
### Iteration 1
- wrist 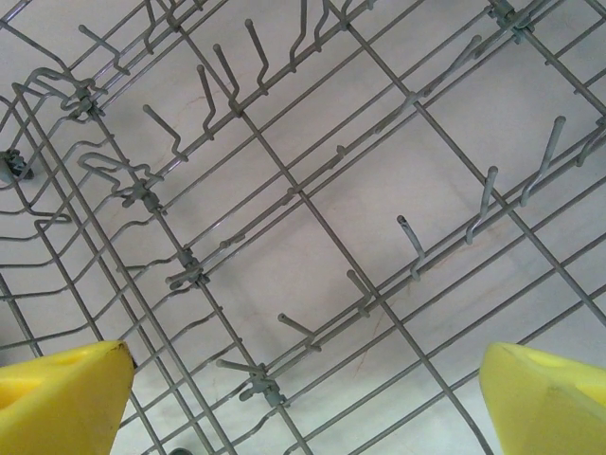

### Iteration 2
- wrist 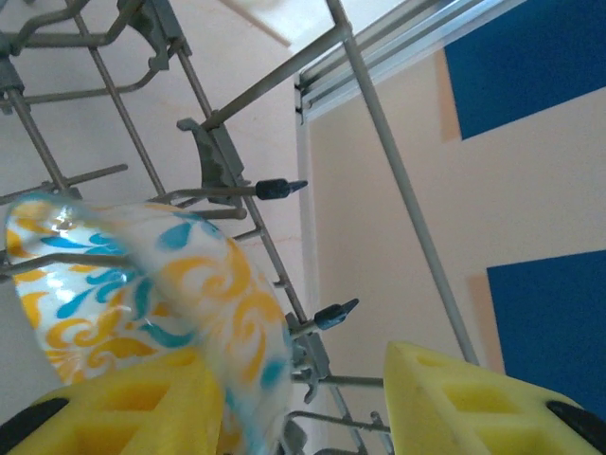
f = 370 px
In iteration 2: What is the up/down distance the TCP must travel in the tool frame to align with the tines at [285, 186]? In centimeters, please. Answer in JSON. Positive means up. {"up_cm": 1.7}
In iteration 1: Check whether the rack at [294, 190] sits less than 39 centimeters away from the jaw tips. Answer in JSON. {"value": true}
